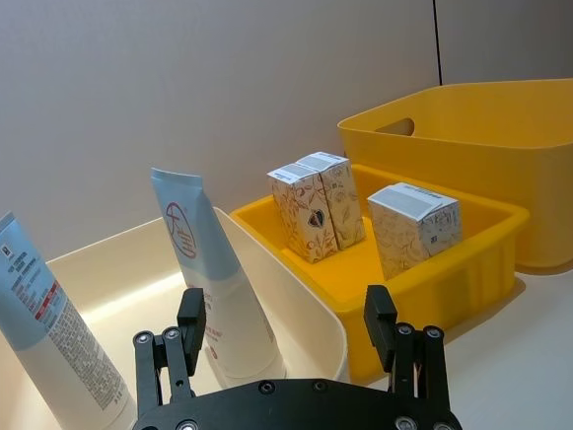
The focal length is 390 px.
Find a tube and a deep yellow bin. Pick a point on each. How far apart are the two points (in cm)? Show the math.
Tube: pixel (86, 393), depth ≈ 25.3 cm
Deep yellow bin: pixel (447, 289), depth ≈ 27.8 cm
Difference across the image ≈ 25.6 cm
Depth difference = 27.8 - 25.3 = 2.5 cm
Distance = √(difference across the image² + depth difference²) = √(25.6² + 2.5²) = 25.7 cm
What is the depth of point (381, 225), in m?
0.308
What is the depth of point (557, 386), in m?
0.241
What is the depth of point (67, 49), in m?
0.387
